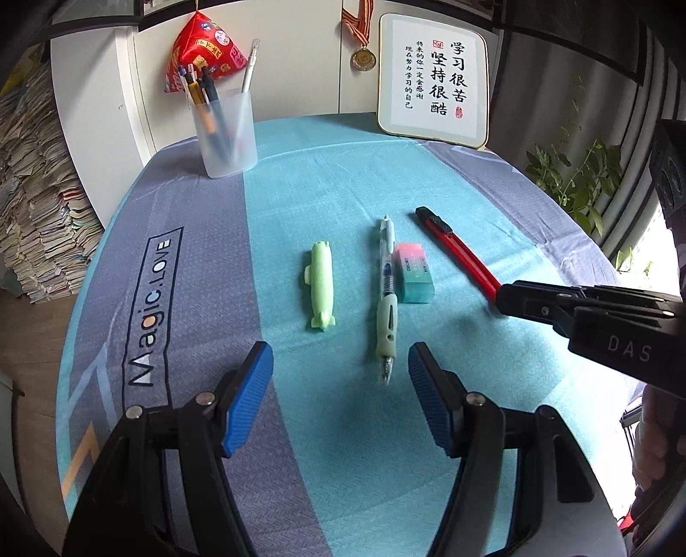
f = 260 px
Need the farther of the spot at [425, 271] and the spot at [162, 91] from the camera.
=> spot at [162, 91]
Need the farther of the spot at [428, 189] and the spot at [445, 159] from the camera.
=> spot at [445, 159]
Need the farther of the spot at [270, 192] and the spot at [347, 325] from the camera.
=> spot at [270, 192]
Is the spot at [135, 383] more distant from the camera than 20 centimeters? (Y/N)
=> N.
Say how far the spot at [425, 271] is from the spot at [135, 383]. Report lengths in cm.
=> 19.8
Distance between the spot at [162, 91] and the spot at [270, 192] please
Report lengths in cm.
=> 55.8
